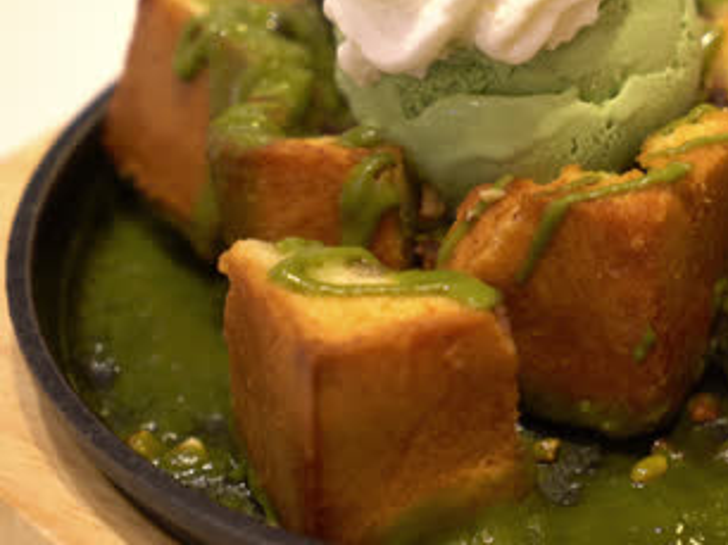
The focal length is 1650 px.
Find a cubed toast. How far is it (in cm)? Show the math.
Pixel: (614, 279)
Opposite edges: (531, 410), (724, 113)
Size in pixels = sqrt((724 - 531)^2 + (410 - 113)^2) = 354 px
Physical size: about 5.3 cm
Depth = focal length * physical size / size in pixels = 1650 * 5.3 / 354 = 24.7 cm
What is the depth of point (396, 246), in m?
0.264
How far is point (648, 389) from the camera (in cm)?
25.0
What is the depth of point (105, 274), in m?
0.294
